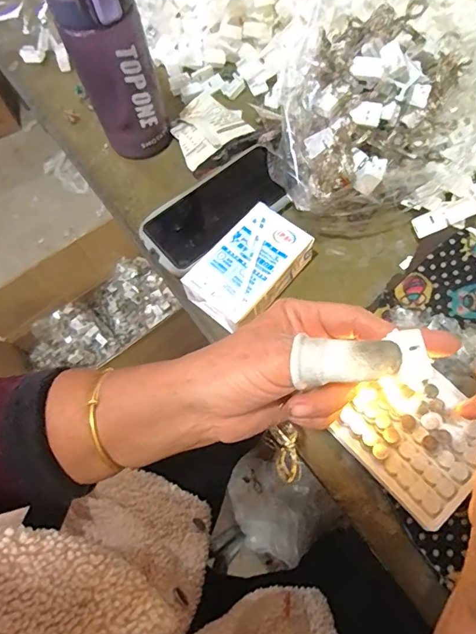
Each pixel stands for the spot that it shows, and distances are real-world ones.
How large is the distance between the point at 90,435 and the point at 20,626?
93 millimetres

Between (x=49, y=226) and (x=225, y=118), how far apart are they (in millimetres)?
1015

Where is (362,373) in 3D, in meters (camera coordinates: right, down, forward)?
(0.065, 0.029, 0.232)

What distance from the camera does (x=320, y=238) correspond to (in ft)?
1.435

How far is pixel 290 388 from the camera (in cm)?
24.4

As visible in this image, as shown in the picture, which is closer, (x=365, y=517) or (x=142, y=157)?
(x=365, y=517)

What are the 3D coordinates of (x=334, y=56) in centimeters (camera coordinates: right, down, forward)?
(8.4, -22.7, 37.4)

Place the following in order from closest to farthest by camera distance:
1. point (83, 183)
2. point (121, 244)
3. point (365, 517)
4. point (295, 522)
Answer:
point (365, 517) → point (295, 522) → point (121, 244) → point (83, 183)

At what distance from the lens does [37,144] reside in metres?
1.467

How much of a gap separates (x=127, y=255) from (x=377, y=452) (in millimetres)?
814

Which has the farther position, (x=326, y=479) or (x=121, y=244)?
(x=121, y=244)

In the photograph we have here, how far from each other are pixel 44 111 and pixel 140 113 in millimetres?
173

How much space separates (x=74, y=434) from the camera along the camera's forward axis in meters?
0.275

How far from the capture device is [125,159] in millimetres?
500

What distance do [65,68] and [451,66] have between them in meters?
0.457

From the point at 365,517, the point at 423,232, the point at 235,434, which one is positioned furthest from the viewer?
the point at 423,232

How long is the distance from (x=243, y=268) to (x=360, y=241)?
13.0cm

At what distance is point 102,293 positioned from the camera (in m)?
1.061

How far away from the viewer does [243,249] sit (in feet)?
1.297

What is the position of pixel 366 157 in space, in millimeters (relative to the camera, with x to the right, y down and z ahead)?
(116, -145, 393)

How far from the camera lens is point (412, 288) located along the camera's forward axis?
1.252 feet

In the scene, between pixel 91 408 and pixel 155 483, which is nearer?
pixel 91 408

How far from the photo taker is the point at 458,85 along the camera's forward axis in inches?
16.69
